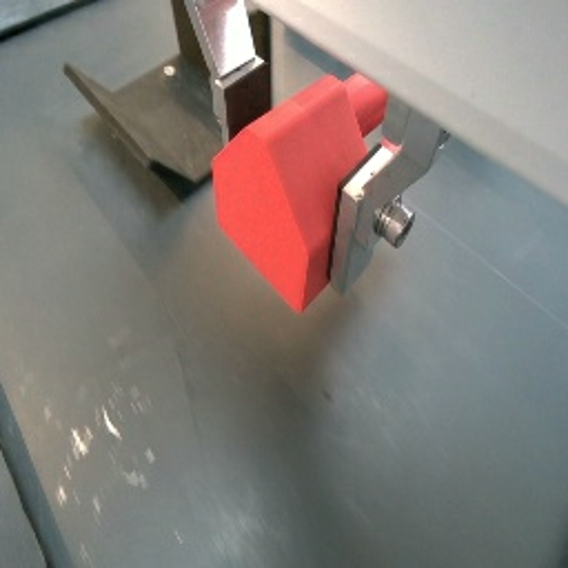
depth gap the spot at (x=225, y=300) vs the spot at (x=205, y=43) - 76 millimetres
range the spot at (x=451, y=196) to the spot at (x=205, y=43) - 189 millimetres
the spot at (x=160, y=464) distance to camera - 165 millimetres
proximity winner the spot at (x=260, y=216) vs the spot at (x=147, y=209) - The spot at (x=260, y=216)
